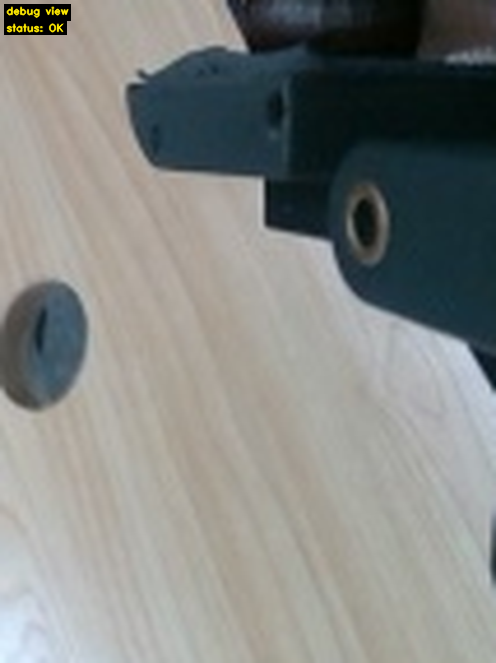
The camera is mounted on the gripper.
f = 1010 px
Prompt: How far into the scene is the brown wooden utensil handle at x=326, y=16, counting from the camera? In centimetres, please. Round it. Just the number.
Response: 10

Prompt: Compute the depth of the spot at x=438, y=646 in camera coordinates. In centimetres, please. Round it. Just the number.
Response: 30

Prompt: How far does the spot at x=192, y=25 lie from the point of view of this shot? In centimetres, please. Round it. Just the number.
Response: 38

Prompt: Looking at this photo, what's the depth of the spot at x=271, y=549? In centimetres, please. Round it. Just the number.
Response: 33

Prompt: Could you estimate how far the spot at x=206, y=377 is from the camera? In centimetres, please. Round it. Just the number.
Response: 35

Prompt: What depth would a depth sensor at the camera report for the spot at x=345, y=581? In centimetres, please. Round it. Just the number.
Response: 32

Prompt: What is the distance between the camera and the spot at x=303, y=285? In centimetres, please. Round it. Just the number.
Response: 33

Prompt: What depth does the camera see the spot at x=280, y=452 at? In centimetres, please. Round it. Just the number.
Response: 33

